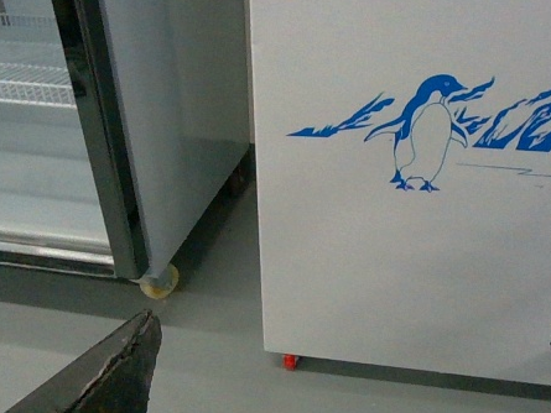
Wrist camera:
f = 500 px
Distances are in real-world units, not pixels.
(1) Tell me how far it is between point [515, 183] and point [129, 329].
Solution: 18.4 inches.
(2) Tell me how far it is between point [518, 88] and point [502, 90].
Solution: 0.6 inches.
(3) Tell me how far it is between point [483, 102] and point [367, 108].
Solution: 4.3 inches.
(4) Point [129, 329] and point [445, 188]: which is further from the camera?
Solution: Point [445, 188].
